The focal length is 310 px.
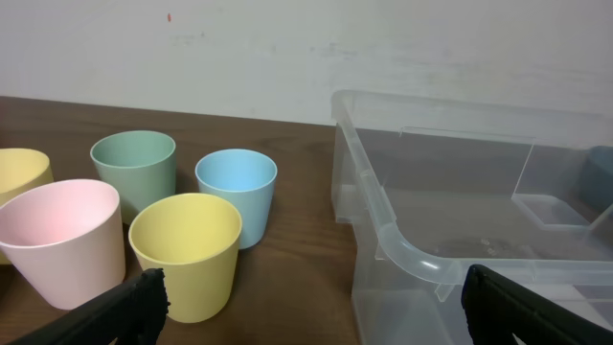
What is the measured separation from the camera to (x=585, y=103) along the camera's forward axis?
0.590 metres

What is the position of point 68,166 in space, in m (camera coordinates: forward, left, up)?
(0.420, 0.327, 0.010)

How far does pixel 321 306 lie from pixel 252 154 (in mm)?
162

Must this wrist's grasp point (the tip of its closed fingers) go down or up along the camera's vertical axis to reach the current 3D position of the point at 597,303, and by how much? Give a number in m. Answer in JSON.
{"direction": "down", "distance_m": 0.041}

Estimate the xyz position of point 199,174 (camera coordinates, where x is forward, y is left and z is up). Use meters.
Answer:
(0.287, 0.101, -0.001)

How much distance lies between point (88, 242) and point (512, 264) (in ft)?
0.867

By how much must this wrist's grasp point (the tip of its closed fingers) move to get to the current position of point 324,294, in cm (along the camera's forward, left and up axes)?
(19.5, -1.6, -8.0)

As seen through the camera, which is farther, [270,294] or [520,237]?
[520,237]

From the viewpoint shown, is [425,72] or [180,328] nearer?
[180,328]

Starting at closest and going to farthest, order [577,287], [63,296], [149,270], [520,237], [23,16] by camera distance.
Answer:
1. [149,270]
2. [577,287]
3. [63,296]
4. [520,237]
5. [23,16]

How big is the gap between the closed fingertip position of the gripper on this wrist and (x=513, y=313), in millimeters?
54

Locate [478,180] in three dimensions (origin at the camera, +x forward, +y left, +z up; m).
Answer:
(0.443, -0.243, -0.010)

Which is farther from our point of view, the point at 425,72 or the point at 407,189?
the point at 425,72

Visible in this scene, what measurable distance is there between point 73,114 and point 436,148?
0.610 metres

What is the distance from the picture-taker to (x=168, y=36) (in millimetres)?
532

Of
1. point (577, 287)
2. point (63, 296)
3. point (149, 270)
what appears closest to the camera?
point (149, 270)

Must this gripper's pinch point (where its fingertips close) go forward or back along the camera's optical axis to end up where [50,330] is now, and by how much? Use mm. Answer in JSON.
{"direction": "back", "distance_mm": 35}

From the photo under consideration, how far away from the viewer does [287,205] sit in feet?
1.306

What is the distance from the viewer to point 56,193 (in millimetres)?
253

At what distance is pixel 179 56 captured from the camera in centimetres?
54.9

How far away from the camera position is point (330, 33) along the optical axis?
20.78 inches

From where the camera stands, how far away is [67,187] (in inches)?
10.05

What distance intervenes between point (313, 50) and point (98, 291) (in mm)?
465

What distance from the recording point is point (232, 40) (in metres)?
0.536

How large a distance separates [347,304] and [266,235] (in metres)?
0.116

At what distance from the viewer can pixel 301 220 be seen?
37.5 centimetres

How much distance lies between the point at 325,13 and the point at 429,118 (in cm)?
26.2
